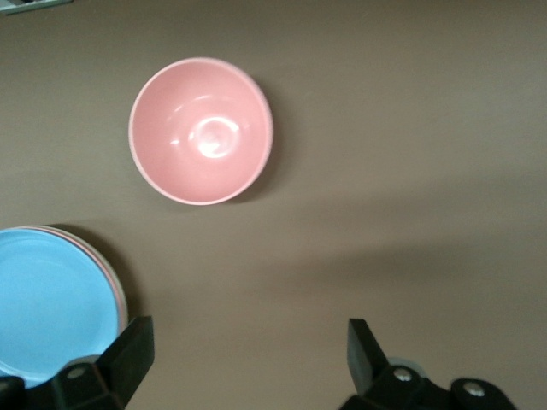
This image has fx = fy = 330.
Reading the photo left to right like a line of English text, do you come to the blue plate at (x=57, y=299) before or after the photo's centre?
Before
Moving sideways at a steady speed, the blue plate at (x=57, y=299) would exit the picture slowest by heading which way, right or left?
Right
